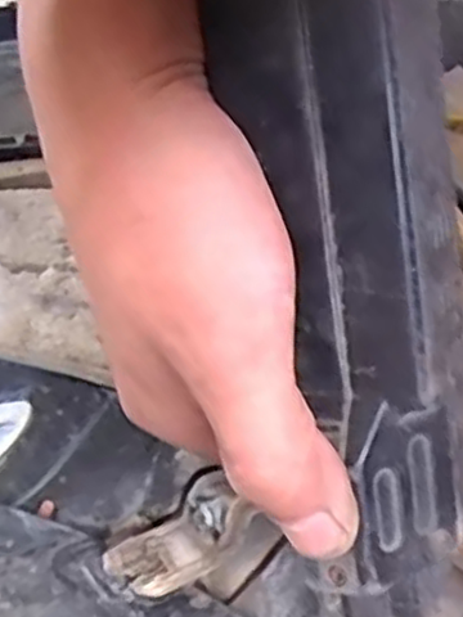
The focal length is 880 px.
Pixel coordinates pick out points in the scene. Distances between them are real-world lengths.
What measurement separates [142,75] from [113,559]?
17.5 centimetres

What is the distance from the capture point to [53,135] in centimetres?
20.2

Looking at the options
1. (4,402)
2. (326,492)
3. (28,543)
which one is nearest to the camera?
(326,492)

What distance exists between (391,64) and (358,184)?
27 mm

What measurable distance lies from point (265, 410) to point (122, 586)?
0.441 ft

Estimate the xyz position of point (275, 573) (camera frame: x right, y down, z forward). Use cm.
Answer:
(1.6, 9.3, 31.1)

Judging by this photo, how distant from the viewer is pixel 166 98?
193 mm

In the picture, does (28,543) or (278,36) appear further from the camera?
(28,543)

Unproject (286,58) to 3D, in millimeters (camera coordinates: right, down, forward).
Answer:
(13, -57, 198)

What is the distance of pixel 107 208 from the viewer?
0.640ft

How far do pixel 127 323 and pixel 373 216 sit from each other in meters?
0.061

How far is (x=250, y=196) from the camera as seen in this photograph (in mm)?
191

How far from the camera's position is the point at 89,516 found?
330mm

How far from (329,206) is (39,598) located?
6.65 inches

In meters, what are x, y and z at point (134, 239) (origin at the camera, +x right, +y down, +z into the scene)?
(-0.021, -0.015, 0.193)

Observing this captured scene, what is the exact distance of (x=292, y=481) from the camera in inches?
7.47

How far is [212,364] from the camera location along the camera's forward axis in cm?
18.6

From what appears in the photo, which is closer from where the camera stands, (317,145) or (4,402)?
(317,145)

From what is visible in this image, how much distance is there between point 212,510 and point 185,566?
21 mm

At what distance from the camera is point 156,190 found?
7.44 inches

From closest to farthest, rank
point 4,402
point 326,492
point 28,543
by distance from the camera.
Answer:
point 326,492, point 28,543, point 4,402

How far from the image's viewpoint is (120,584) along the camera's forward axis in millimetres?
295
